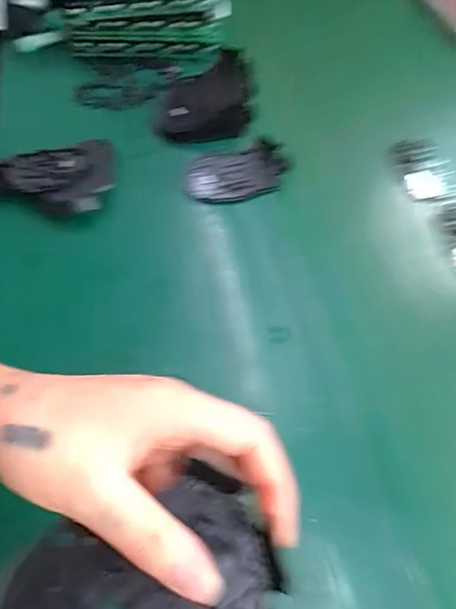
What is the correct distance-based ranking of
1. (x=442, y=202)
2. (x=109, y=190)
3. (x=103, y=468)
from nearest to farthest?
(x=103, y=468), (x=109, y=190), (x=442, y=202)

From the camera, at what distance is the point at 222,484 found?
0.596ft

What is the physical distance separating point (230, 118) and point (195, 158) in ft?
0.20

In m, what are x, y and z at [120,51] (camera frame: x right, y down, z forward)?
(-0.147, -0.342, 0.535)

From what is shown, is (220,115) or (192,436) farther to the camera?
(220,115)

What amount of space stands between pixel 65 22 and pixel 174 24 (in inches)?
5.61

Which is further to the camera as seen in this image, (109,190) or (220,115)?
(220,115)

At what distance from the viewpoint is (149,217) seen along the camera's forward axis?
40.9cm

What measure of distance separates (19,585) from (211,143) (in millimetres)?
437

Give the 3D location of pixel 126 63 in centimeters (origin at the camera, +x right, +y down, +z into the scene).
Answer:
(-14.1, -32.8, 53.9)

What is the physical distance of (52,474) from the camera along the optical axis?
0.16 metres

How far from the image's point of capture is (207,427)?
176 millimetres

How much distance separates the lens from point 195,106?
465mm

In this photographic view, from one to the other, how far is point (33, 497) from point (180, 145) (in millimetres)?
405

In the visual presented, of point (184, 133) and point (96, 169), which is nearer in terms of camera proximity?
point (96, 169)

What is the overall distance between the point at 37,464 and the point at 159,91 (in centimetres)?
47.9

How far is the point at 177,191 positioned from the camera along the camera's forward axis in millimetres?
430

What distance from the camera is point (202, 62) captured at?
54.6cm

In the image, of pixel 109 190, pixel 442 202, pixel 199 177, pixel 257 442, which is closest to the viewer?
pixel 257 442

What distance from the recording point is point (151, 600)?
0.16 meters

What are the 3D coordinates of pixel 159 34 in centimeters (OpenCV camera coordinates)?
(-9.3, -36.0, 53.2)

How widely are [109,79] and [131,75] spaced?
0.03 m

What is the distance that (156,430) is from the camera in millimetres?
172
